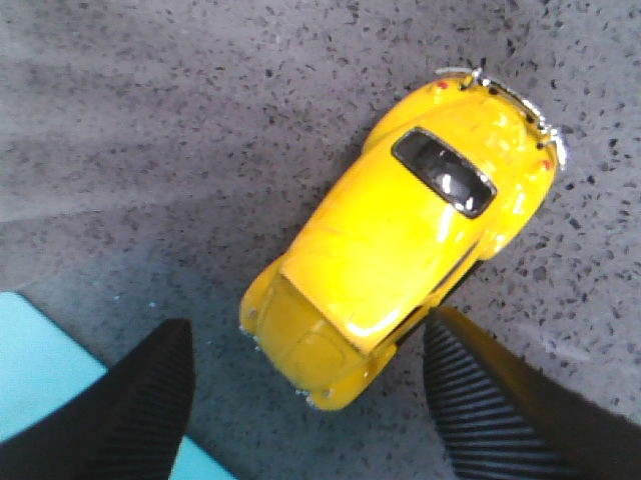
is the spot at pixel [544, 88] more distant from the lens than the spot at pixel [637, 427]
Reply YES or NO.
YES
Let me know the depth of the spot at pixel [615, 348]. Roughly is fine.
15 centimetres
How far does the camera sit from the spot at pixel [515, 426]? Roughly is fine.
7 centimetres
Depth estimate for the spot at pixel [16, 129], please. Roughly is fine.
25 centimetres
Estimate the distance between the camera and the spot at pixel [268, 310]. Roughly is fine.
15 centimetres
Distance of the spot at pixel [515, 426] relative to the spot at pixel [544, 88]? Roughly is fine.
11 centimetres
